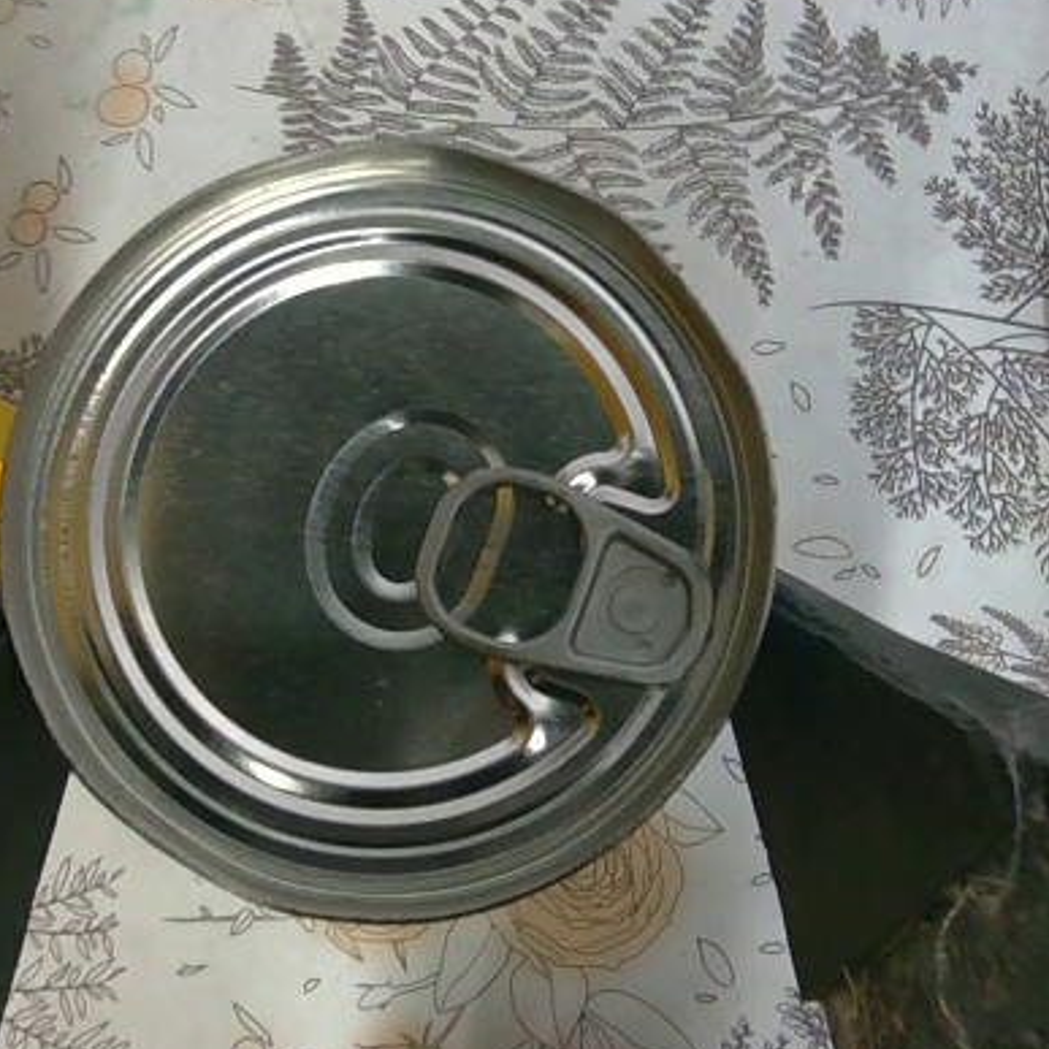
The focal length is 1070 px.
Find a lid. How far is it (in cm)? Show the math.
Pixel: (388, 489)
Edges: (1, 531), (771, 531)
Size in the image = 771 - 1 = 770 px
Real size ≈ 7.8 cm
Depth = focal length * real size / size in the image = 1070 * 7.8 / 770 = 10.8 cm
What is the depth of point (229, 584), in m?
0.106
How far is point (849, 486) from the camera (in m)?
0.218
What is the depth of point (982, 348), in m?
0.220
